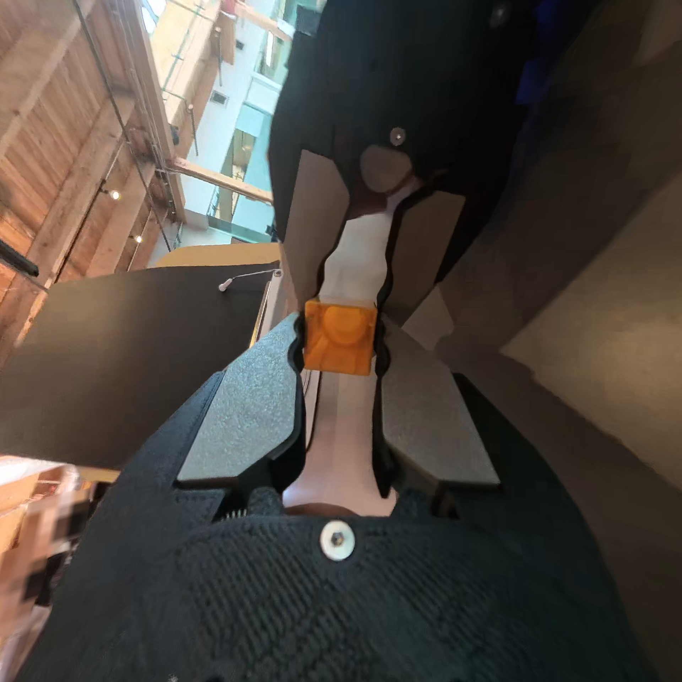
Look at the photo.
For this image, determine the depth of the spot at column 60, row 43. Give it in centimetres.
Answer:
I'd say 281.9 cm.
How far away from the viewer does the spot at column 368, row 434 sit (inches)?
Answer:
About 9.2 in.
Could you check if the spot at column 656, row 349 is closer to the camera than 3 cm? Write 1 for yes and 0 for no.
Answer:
0
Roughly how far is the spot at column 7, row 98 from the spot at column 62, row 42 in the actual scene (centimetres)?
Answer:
Somewhere around 88.0 cm.
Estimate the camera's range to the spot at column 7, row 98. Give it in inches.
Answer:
Looks like 100.3 in.
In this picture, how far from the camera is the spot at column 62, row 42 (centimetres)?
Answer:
283.6 cm or so.
